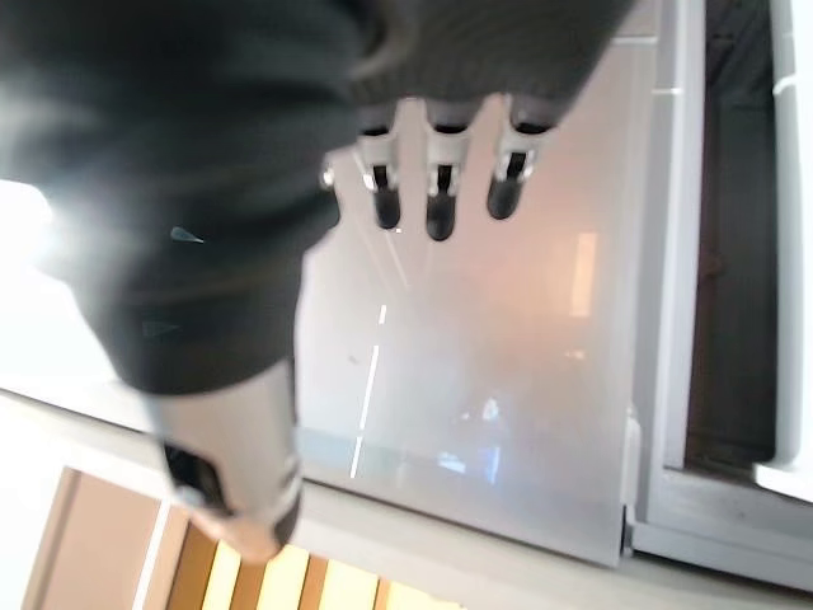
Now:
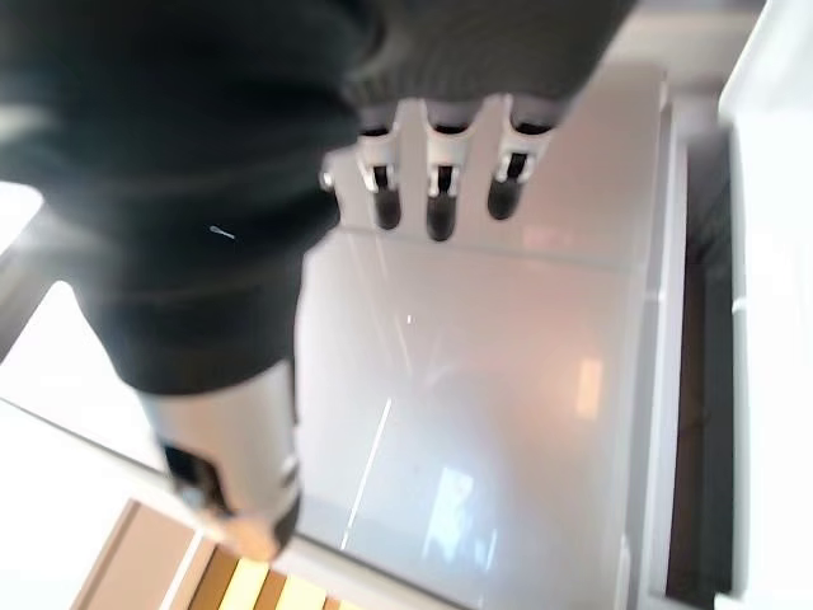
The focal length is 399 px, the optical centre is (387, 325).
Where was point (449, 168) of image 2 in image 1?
on the gripper
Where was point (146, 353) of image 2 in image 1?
on the gripper
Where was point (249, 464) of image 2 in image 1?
on the gripper
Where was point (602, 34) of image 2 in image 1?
on the gripper
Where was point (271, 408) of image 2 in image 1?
on the gripper
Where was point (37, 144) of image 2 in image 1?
on the gripper
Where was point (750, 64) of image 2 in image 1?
out of view
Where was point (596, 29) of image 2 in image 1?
on the gripper
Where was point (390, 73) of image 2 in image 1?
on the gripper
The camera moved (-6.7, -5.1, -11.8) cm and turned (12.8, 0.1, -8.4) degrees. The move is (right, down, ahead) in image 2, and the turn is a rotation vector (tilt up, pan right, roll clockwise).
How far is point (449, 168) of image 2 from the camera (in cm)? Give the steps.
Same point in image 1: it moves with the camera, so can't triangulate
Estimated depth ≈ 16.0 cm
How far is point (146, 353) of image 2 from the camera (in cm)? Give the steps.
Same point in image 1: it moves with the camera, so can't triangulate
Estimated depth ≈ 5.9 cm
